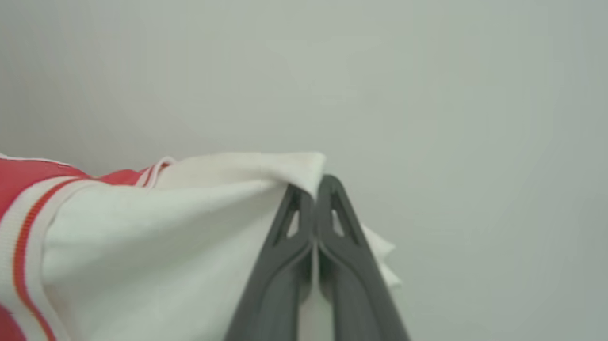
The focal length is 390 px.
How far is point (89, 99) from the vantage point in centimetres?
40.8

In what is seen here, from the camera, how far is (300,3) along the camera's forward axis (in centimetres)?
34.2

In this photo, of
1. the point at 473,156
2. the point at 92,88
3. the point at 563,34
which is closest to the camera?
the point at 563,34

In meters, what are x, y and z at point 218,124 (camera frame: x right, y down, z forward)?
(-0.088, -0.048, 0.399)

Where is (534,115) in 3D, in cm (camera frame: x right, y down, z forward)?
(20.4, -4.9, 33.4)

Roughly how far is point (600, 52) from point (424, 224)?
0.214m

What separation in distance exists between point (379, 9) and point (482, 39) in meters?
0.092

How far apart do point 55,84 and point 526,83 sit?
460mm

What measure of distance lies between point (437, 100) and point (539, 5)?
0.360 ft

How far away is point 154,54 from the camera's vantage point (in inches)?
15.03

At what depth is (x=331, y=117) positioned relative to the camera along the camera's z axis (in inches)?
14.70

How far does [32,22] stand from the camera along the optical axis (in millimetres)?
370

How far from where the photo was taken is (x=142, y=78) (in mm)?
393

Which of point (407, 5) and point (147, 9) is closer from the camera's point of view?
point (407, 5)

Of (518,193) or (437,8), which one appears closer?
(437,8)

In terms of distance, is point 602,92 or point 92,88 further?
point 92,88

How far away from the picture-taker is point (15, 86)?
1.309 feet

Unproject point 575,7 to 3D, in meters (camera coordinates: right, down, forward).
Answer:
(0.220, -0.133, 0.300)

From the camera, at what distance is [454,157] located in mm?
363

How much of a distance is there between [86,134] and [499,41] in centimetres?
42.1

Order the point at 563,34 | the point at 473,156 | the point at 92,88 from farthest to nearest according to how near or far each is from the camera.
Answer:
the point at 92,88, the point at 473,156, the point at 563,34

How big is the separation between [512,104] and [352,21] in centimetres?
16.0

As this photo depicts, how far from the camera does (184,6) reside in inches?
14.19
